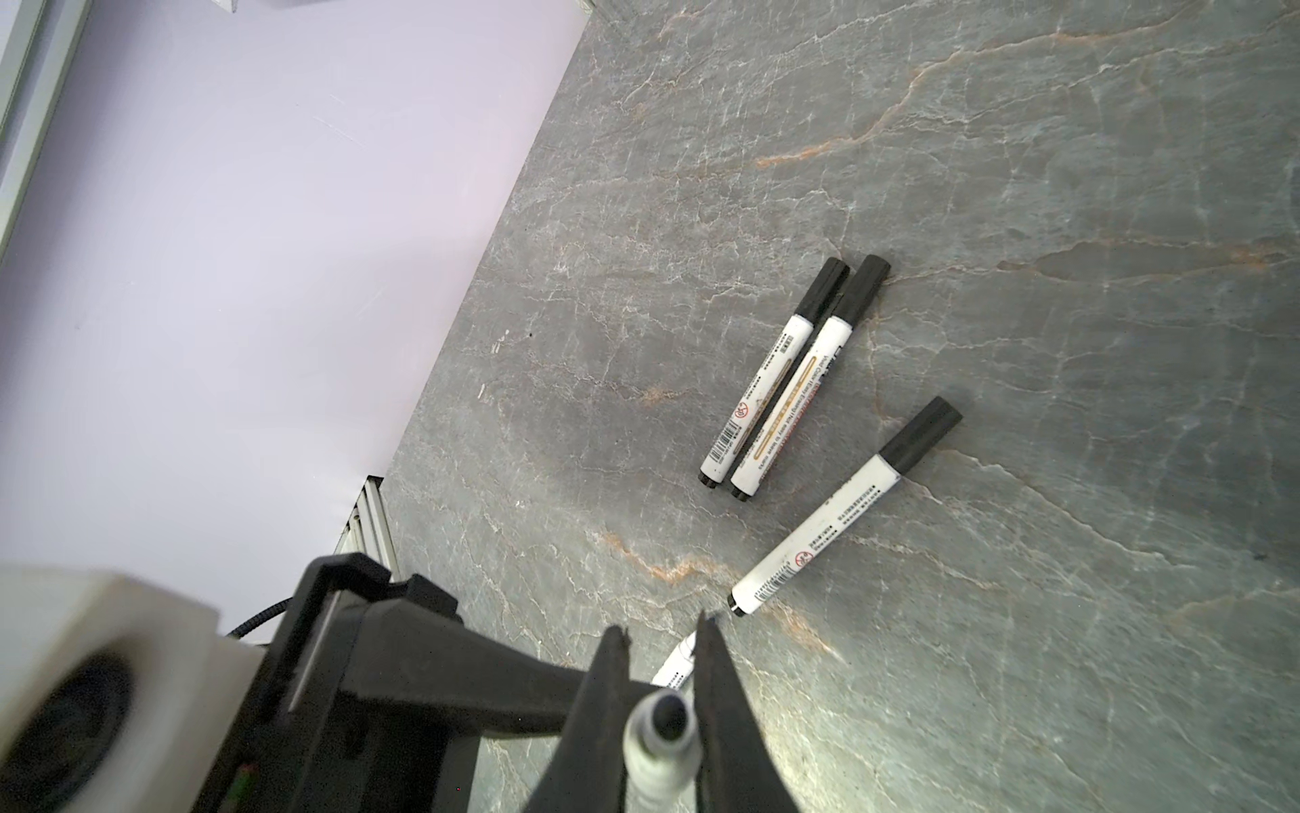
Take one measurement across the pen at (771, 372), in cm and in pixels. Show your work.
Actual span ≈ 13.6 cm
Edges: (704, 483), (840, 261)
Span in the image = √((840 − 704)² + (483 − 261)²) = 260 px
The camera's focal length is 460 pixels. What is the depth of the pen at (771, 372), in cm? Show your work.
Distance = focal length × actual span ÷ span in the image = 460 × 13.6 ÷ 260 = 24.1 cm
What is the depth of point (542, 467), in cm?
39.5
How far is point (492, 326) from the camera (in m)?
0.538
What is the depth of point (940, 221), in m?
0.224
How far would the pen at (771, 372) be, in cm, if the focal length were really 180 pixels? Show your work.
Distance = focal length × actual span ÷ span in the image = 180 × 13.6 ÷ 260 = 9.4 cm
